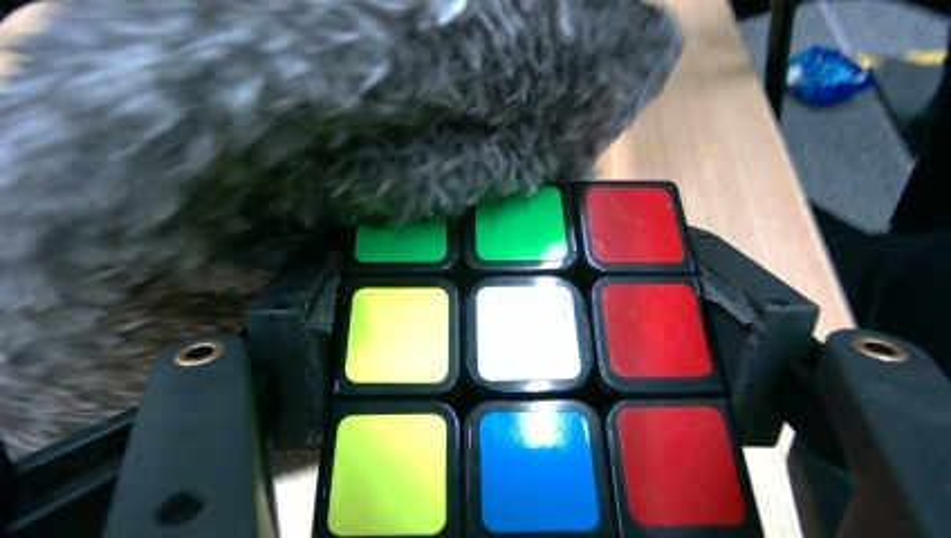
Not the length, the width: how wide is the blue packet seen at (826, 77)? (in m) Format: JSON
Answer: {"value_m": 0.15}
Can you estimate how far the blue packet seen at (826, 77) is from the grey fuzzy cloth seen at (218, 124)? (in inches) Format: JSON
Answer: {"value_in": 56}
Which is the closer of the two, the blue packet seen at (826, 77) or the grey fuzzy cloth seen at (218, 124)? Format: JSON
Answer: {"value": "grey fuzzy cloth"}
